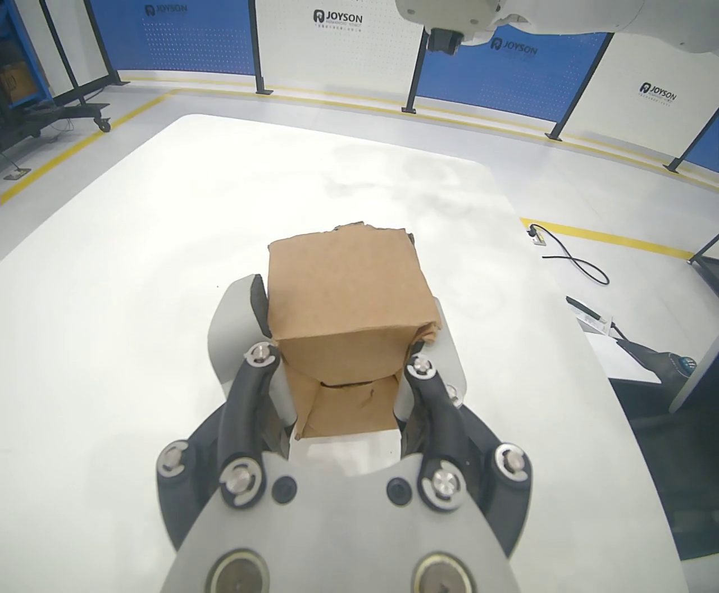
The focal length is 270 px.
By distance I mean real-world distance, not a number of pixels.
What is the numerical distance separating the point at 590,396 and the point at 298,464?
255 mm

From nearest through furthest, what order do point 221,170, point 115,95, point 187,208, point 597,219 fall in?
point 187,208 < point 221,170 < point 597,219 < point 115,95

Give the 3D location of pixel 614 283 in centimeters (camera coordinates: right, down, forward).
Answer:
(133.6, -8.8, 124.7)

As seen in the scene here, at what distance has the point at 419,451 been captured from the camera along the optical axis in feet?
0.242

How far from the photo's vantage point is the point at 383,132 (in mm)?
2129

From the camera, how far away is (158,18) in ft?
6.779

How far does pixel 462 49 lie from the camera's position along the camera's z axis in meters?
2.103

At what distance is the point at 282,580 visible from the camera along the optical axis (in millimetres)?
45

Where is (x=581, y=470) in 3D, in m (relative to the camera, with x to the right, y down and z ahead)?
(0.176, 0.124, 0.184)

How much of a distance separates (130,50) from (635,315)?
4.266 m

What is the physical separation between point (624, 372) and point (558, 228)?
131.6cm

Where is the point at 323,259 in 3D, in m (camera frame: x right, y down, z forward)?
(-0.010, -0.021, 0.134)

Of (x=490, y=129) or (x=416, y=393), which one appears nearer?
(x=416, y=393)

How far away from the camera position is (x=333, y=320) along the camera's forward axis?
0.357ft

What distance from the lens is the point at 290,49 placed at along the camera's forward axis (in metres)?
2.219

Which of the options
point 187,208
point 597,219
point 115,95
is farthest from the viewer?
point 115,95

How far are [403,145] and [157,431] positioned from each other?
7.560 feet

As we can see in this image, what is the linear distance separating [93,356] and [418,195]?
41.7 cm

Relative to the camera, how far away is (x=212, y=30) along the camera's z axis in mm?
2135

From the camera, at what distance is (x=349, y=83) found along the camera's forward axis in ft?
7.856

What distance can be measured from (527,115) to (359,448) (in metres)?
3.406

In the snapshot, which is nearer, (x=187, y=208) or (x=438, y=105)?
(x=187, y=208)

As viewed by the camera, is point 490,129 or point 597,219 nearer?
point 597,219
